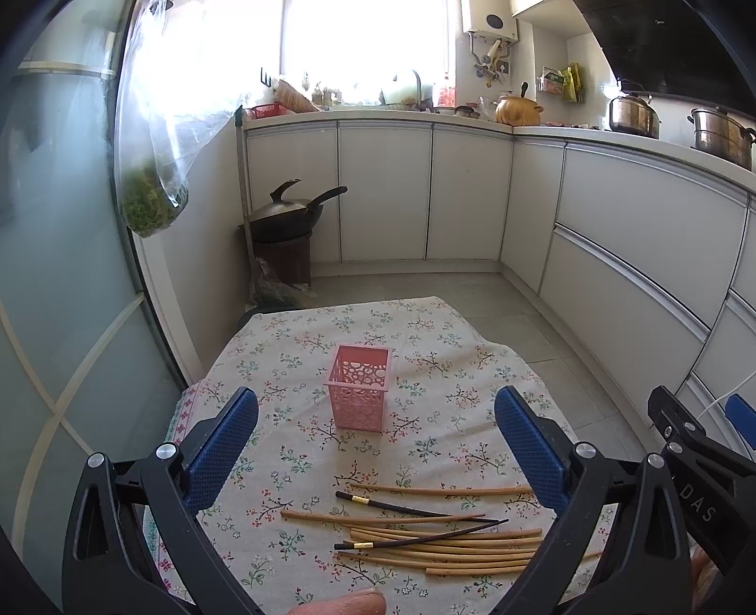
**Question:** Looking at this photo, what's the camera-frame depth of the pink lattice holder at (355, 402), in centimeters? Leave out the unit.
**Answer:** 34.7

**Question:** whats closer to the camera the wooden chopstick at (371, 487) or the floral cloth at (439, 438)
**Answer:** wooden chopstick

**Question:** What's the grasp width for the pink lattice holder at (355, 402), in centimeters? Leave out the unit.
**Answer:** 7.3

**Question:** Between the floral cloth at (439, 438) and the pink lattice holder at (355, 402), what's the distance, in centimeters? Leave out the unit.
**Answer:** 13.0

